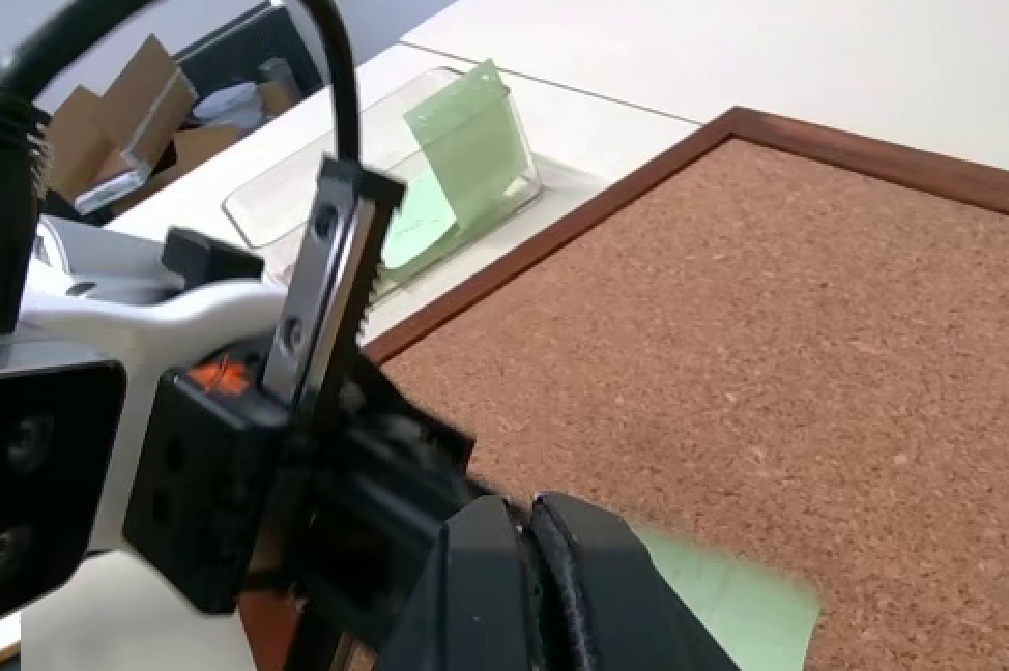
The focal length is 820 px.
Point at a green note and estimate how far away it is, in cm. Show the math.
Pixel: (467, 135)
Opposite edges: (448, 88), (504, 198)
Apparent span = sqrt((504 - 448)^2 + (198 - 88)^2) = 123 px
Physical span ≈ 6.1 cm
Distance from the camera = focal length * physical span / apparent span = 820 * 6.1 / 123 = 40.7 cm
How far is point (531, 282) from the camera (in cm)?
34.2
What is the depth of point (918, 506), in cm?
19.8
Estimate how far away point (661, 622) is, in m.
0.069
